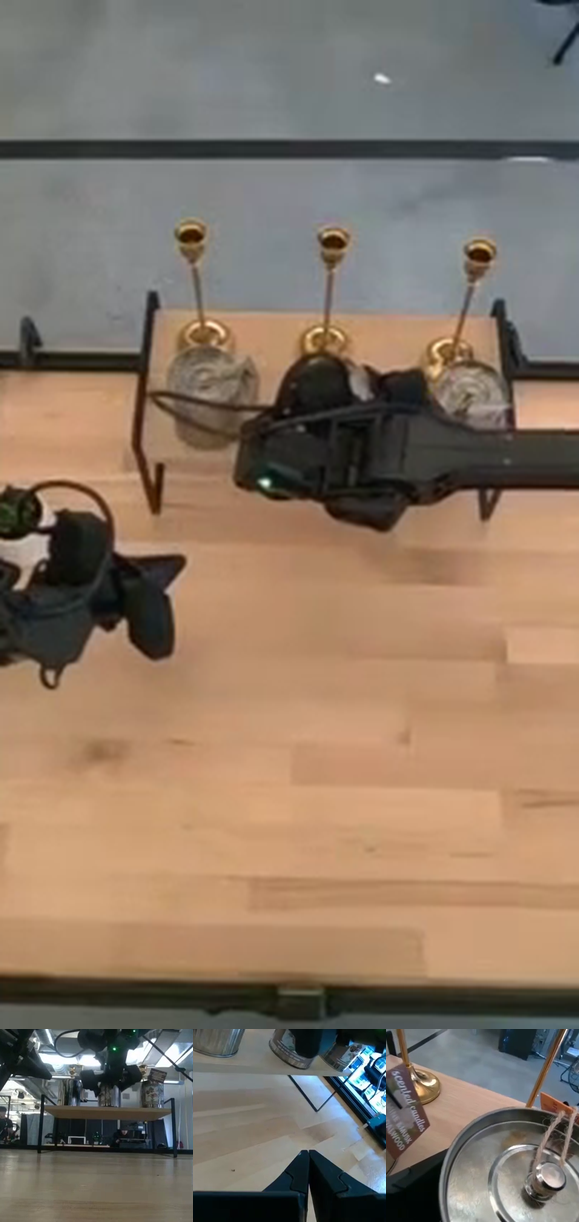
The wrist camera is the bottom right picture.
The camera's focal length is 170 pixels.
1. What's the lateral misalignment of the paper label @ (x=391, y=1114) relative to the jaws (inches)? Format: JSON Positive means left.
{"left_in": 3}
